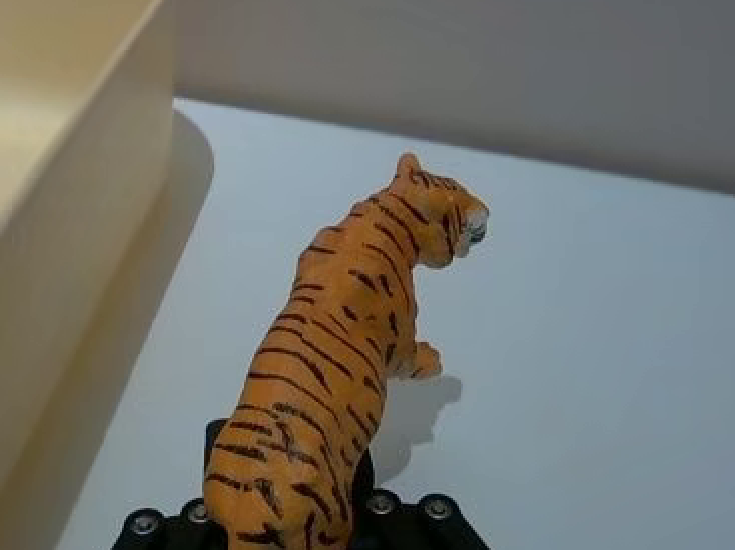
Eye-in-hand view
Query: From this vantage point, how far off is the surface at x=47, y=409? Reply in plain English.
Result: In camera coordinates, the surface at x=47, y=409 has a depth of 8.0 inches.
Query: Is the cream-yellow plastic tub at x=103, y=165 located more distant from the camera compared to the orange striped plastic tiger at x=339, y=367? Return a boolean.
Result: True
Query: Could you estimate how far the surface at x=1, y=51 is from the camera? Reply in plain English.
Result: The distance between the lens and the surface at x=1, y=51 is 11.0 inches.
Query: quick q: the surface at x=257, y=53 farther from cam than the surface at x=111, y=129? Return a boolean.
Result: True
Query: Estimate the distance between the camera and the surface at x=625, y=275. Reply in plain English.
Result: From where the picture was taken, the surface at x=625, y=275 is about 10.8 inches away.
